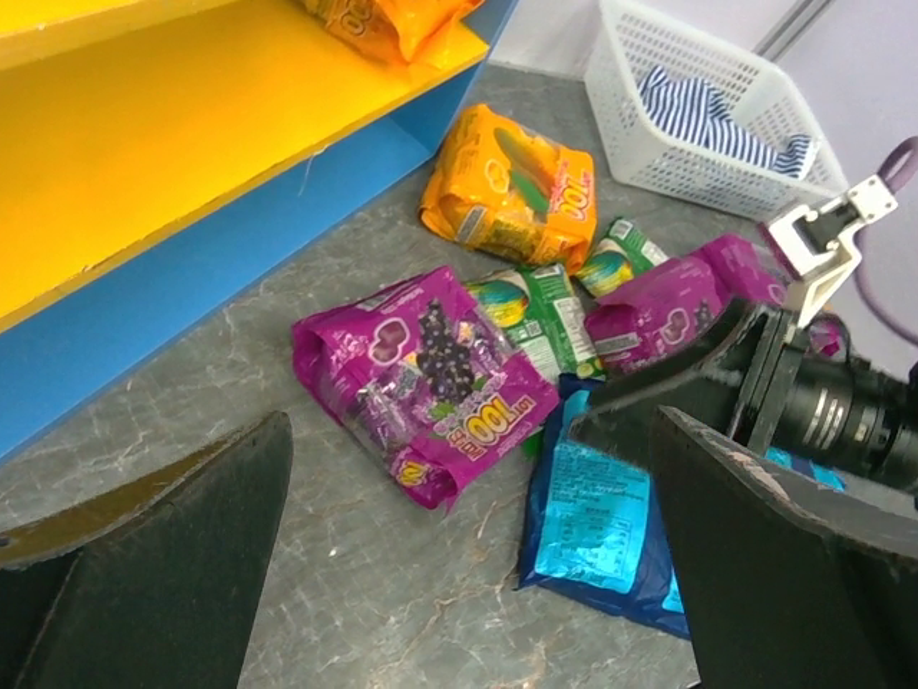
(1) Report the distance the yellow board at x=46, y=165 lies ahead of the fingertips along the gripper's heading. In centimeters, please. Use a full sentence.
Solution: Looking down the gripper's axis, the fingertips are behind the yellow board at x=46, y=165 by 18.4 centimeters.
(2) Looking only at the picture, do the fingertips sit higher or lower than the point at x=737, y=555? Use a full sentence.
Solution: In the picture, the fingertips appear higher than the point at x=737, y=555.
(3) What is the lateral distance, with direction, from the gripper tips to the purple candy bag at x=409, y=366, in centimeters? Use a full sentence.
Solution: To line the gripper up with the purple candy bag at x=409, y=366, it needs to move 4.4 centimeters left.
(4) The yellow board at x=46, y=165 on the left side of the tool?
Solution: Yes
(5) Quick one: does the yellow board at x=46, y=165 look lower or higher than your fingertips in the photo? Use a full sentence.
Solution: In the photo, the yellow board at x=46, y=165 appears higher than the fingertips.
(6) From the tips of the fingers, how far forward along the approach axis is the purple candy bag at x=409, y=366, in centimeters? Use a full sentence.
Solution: In the gripper's forward direction, the gap from the tips to the purple candy bag at x=409, y=366 measures 18.6 centimeters.
